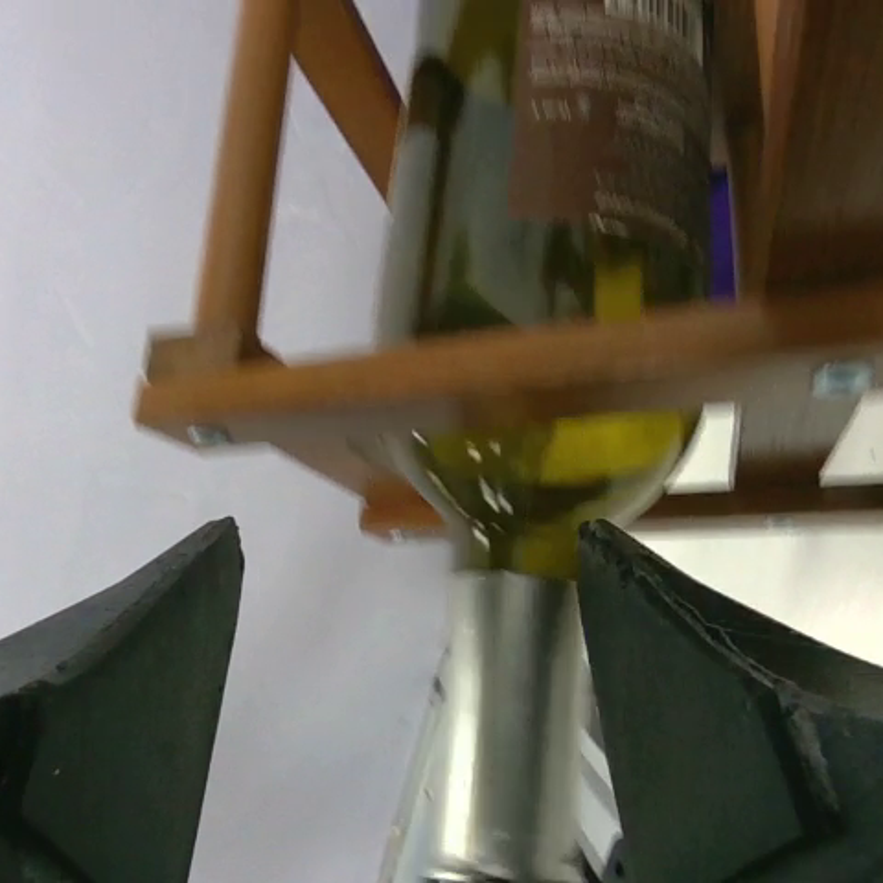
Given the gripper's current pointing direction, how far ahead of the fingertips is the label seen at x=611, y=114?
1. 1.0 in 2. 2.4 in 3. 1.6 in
2
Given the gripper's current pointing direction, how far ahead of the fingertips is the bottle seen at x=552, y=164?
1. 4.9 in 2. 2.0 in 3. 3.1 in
2
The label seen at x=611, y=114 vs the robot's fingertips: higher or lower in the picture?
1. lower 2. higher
2
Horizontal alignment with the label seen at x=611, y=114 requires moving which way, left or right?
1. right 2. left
1
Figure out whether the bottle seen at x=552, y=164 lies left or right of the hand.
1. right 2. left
1
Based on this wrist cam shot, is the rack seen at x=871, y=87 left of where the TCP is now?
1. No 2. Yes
1
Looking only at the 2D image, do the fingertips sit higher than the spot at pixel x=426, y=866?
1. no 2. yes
2
